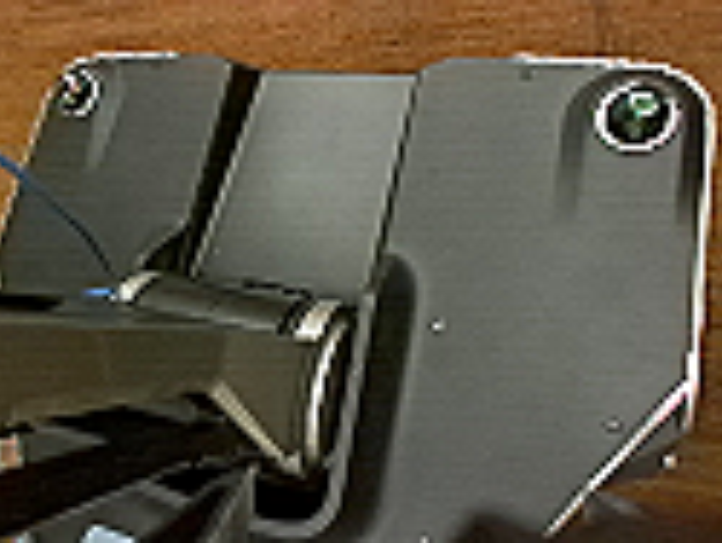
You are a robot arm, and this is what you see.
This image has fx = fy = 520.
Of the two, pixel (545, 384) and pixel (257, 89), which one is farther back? pixel (257, 89)
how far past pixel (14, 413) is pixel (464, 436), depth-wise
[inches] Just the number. 9.1
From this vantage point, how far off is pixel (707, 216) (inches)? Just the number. 15.4
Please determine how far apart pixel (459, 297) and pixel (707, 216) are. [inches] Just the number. 7.4
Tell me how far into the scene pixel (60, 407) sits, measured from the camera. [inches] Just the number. 6.8
